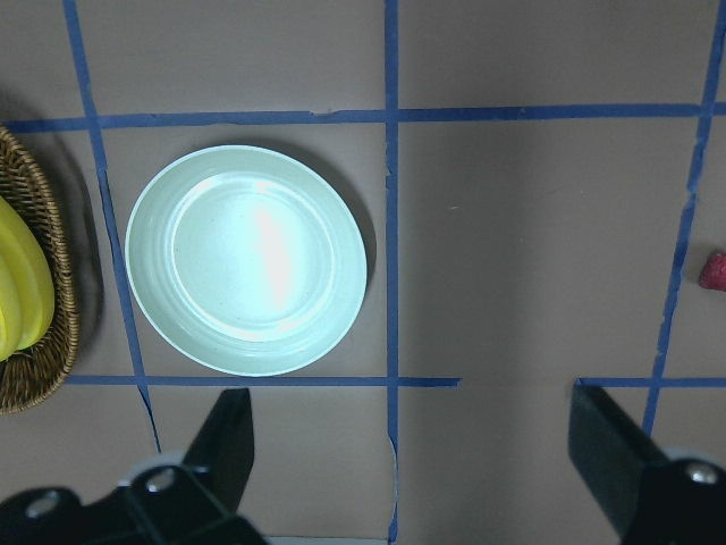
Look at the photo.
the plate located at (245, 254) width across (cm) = 20
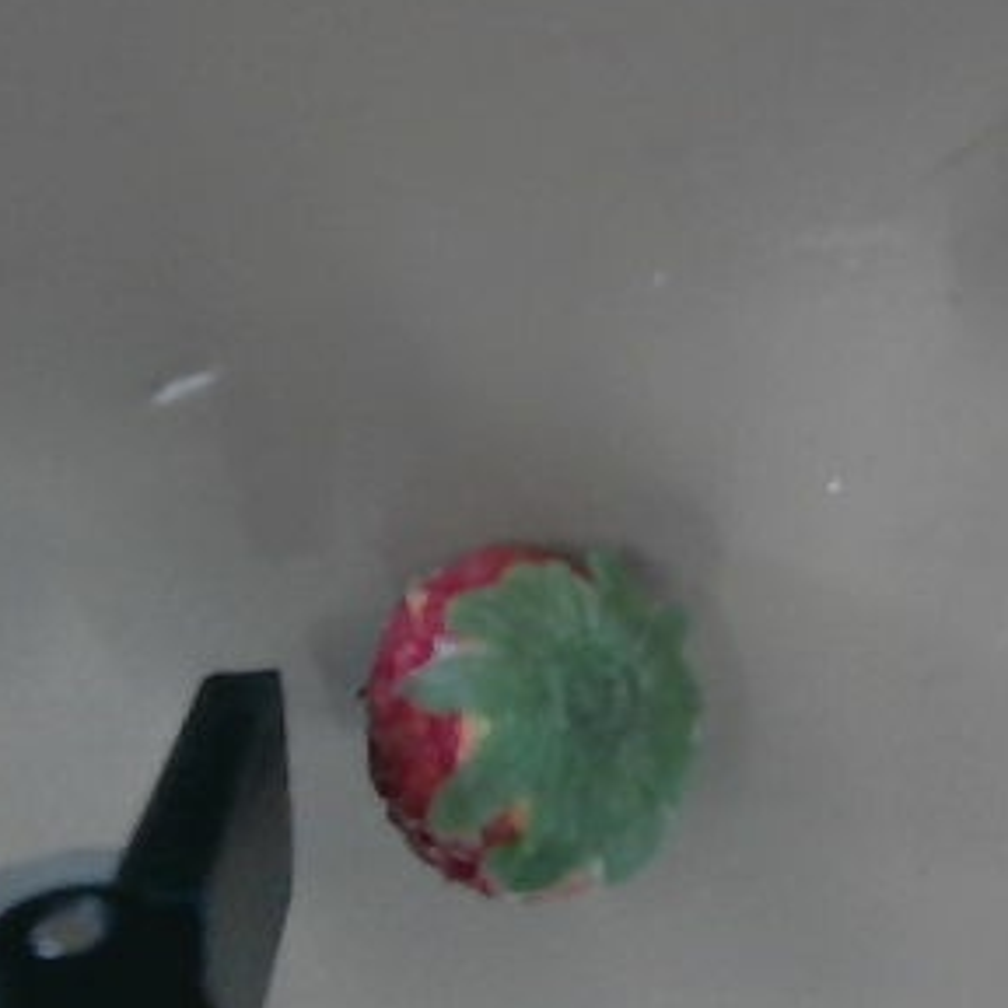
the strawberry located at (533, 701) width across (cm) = 3
